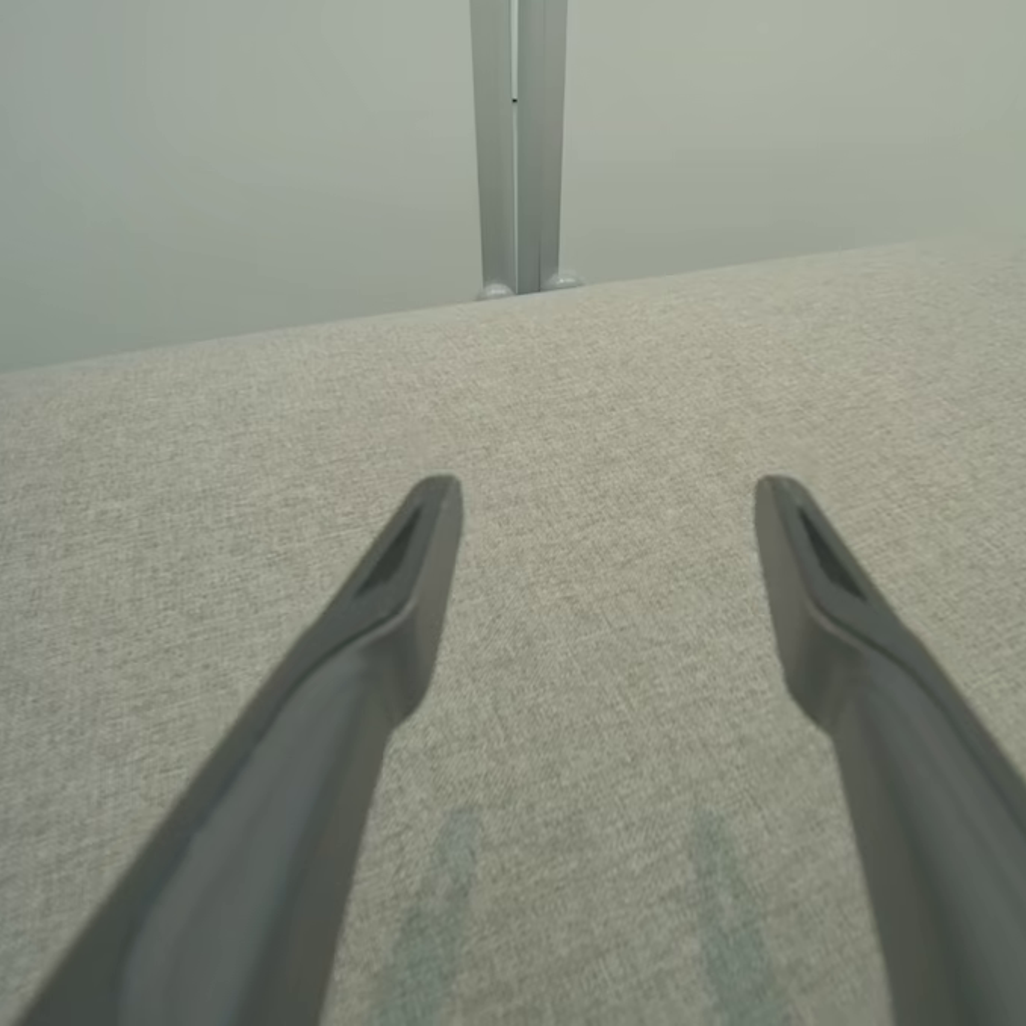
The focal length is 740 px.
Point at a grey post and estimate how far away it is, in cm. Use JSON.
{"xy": [531, 120], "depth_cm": 60.0}
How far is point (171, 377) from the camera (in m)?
0.280
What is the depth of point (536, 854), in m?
0.137
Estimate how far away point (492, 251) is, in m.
0.649
